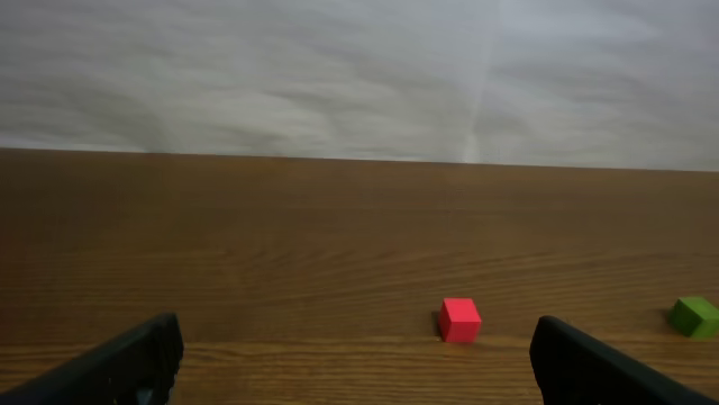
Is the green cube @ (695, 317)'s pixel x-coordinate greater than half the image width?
yes
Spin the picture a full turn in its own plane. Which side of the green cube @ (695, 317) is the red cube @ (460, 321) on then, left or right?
left
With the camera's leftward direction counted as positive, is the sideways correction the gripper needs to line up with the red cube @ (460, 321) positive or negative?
negative
